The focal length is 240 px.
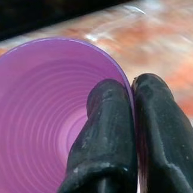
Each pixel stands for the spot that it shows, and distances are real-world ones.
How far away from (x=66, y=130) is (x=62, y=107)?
16mm

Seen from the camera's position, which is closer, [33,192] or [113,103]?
[113,103]

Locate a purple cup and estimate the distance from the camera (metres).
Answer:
(33, 133), 0.134 metres

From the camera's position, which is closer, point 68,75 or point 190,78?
point 68,75

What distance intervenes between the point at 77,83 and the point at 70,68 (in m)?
0.01

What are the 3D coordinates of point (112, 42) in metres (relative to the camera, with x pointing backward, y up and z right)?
(-0.540, 0.118, 0.036)

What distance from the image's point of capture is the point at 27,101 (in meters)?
0.13

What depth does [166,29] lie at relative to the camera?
21.61 inches

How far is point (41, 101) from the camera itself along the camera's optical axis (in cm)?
13.5

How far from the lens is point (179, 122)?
0.210ft

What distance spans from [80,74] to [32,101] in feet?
0.10

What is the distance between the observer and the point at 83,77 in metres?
0.13

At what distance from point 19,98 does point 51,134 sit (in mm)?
28

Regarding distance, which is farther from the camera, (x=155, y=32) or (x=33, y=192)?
(x=155, y=32)

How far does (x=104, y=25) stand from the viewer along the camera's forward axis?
659 millimetres

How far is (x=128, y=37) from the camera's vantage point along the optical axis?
0.55 m

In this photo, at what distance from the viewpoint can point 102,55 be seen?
11.1 cm

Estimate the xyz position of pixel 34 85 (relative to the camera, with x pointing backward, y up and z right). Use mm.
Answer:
(-130, 5, -32)
